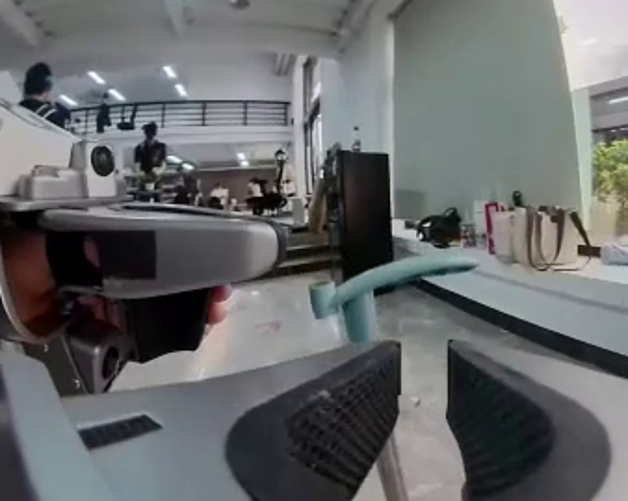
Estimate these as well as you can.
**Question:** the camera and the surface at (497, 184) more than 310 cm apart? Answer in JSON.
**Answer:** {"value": false}

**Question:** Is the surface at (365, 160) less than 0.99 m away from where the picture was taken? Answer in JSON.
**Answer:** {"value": false}

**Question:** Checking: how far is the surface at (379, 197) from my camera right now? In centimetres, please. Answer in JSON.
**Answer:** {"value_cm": 197.1}

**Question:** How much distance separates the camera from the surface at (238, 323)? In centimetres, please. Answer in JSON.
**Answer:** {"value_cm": 203.7}

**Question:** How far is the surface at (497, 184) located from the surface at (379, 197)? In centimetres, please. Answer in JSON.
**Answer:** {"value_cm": 83.5}

